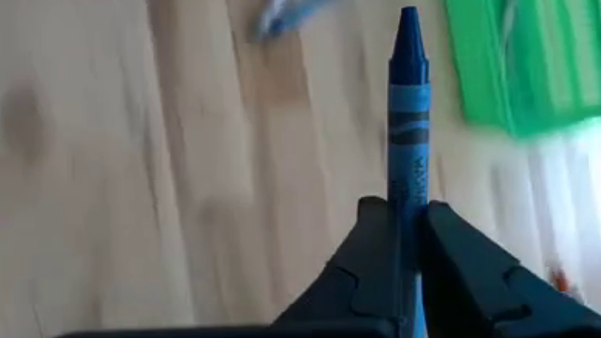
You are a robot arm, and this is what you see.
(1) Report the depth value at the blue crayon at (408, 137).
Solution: approximately 0.094 meters
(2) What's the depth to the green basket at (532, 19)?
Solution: approximately 0.380 meters
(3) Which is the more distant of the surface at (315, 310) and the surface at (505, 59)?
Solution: the surface at (505, 59)
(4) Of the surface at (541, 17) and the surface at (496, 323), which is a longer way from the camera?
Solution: the surface at (541, 17)
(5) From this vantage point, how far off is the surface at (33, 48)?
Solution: approximately 0.266 meters
